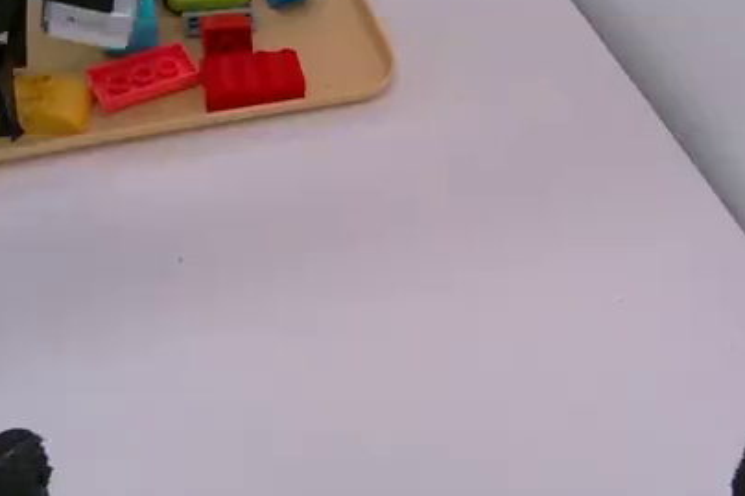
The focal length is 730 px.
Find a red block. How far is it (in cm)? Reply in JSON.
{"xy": [159, 72], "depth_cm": 46.0}
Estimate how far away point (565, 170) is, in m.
0.482
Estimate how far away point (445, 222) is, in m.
0.443
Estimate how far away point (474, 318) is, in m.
0.407
